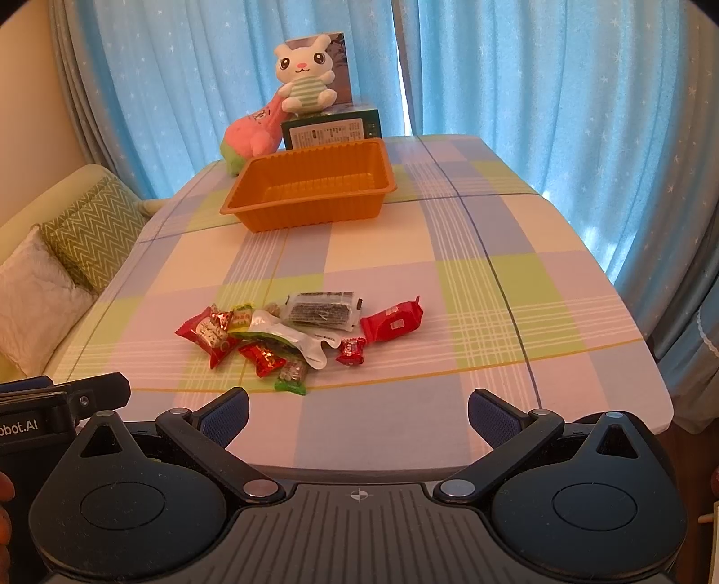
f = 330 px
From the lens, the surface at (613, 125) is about 25.2 inches away.
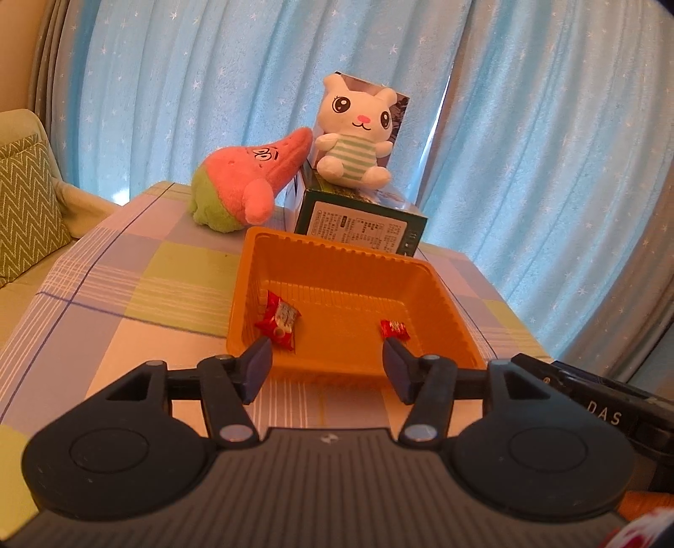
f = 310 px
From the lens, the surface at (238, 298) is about 11.3 inches away.
